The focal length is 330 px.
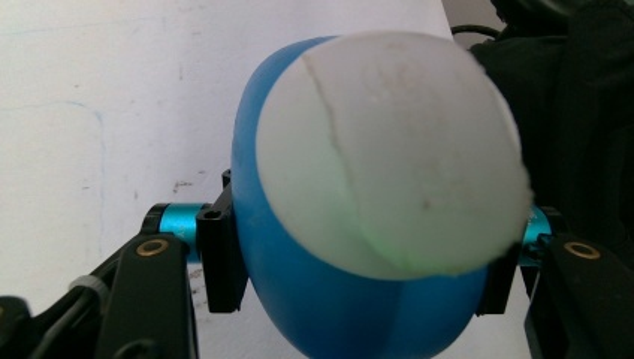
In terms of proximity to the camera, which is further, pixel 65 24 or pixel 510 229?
pixel 65 24

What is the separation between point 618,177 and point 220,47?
13.47 inches

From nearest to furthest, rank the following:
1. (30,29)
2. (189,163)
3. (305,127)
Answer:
1. (305,127)
2. (189,163)
3. (30,29)

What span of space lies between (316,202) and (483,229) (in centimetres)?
3.3

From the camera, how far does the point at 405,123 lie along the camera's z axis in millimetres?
59

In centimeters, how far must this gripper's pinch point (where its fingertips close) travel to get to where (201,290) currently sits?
16.0

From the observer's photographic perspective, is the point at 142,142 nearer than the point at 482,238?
No

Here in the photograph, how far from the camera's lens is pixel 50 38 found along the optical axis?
27.7 cm

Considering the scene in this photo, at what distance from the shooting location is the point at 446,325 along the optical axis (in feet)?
0.24

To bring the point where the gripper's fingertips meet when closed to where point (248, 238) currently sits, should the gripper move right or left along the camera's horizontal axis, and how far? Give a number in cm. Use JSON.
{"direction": "left", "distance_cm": 2.5}

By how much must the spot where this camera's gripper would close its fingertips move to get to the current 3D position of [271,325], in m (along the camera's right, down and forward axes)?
(-0.041, 0.093, 0.109)

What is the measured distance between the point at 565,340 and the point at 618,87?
12.57 inches

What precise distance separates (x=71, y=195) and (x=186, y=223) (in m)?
0.22

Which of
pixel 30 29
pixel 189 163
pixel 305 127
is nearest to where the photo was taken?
pixel 305 127

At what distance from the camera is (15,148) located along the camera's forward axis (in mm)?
250

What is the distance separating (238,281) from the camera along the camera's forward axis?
0.09 meters

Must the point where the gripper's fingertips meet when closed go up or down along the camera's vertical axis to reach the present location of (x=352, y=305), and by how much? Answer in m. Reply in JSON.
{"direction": "down", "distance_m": 0.019}

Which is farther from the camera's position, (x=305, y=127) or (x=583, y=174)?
(x=583, y=174)

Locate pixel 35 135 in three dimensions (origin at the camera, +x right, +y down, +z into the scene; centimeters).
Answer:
(-22.2, -3.5, 25.4)

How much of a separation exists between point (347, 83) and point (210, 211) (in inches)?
1.82

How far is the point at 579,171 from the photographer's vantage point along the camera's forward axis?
0.856 feet

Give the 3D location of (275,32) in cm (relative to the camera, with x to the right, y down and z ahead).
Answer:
(-3.6, -12.9, 28.4)

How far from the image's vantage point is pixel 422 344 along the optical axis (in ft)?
0.24

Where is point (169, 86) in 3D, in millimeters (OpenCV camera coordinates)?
(-122, -77, 267)

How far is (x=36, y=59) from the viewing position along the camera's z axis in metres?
0.27

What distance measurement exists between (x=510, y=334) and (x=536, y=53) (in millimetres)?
260

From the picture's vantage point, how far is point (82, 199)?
0.793 feet
